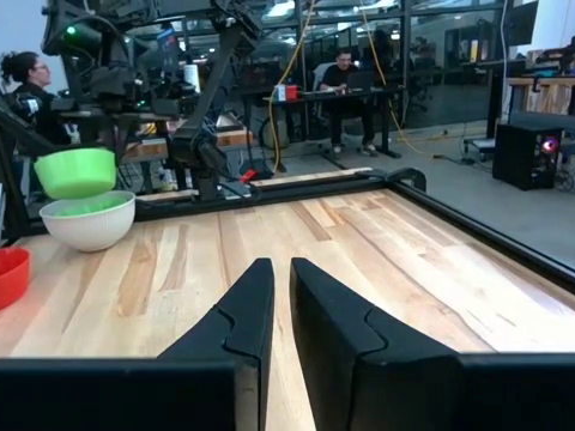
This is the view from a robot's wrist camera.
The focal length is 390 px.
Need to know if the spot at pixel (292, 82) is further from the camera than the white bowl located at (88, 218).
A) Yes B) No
A)
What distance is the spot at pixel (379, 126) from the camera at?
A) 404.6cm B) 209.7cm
A)
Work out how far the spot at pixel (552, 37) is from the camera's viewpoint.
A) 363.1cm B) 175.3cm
A)
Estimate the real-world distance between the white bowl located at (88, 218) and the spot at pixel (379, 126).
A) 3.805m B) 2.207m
A)
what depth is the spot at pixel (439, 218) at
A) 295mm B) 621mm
B)
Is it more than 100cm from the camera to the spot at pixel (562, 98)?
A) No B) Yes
B)
